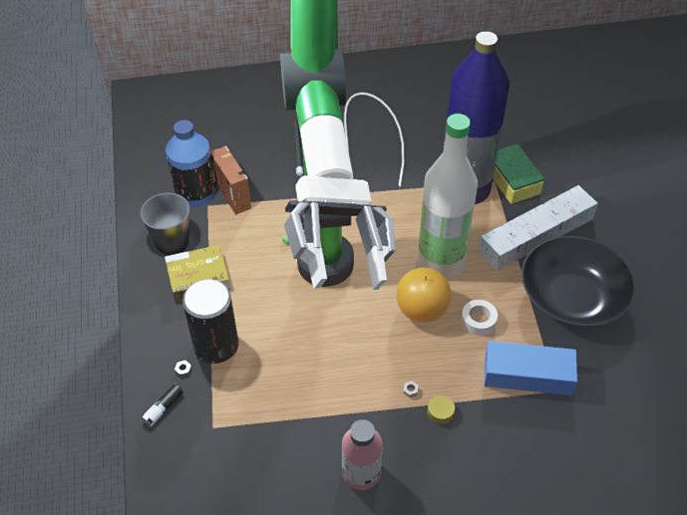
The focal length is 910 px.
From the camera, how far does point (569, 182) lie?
154.6cm

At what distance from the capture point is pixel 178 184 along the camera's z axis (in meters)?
1.480

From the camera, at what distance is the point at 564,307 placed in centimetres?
137.7

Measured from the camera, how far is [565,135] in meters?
1.618

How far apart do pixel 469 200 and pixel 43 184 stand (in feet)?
5.050

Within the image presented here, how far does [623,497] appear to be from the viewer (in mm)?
1190

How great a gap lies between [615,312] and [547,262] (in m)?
0.134

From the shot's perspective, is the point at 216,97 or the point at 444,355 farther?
the point at 216,97

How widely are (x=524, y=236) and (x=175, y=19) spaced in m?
0.740

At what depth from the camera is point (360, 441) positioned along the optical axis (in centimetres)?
111.7

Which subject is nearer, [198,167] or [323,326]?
[323,326]

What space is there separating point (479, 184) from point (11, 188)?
1478mm

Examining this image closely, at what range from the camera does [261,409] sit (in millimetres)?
1275

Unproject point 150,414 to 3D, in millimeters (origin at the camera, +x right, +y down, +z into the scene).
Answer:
(-265, 216, 1252)

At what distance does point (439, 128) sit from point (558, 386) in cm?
56.5

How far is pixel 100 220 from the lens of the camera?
237.9 centimetres

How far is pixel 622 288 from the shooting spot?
137.7 centimetres

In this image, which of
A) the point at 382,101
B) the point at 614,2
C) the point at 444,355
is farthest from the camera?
the point at 614,2

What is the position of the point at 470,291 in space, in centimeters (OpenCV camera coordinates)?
(19.6, 5.2, 140.2)

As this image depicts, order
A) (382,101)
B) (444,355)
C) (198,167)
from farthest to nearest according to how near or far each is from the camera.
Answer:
(382,101) → (198,167) → (444,355)

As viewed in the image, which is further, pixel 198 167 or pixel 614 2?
pixel 614 2

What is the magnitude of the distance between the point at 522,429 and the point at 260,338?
15.81 inches

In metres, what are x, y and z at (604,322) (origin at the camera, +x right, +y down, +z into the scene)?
(0.381, 0.095, 1.318)
